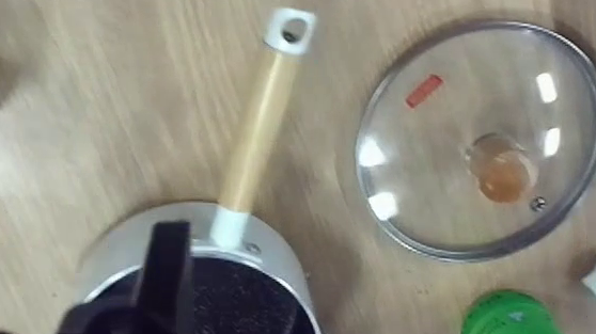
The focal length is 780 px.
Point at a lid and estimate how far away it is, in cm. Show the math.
Pixel: (472, 117)
Edge pixels: (403, 247), (556, 33)
Size in the image = √((556 - 403)² + (247 - 33)²) = 263 px
True size ≈ 17.5 cm
Depth = focal length × true size / size in the image = 780 × 17.5 / 263 = 51.9 cm
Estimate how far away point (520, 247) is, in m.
0.548
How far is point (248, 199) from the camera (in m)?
0.453
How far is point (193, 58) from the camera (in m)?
0.501
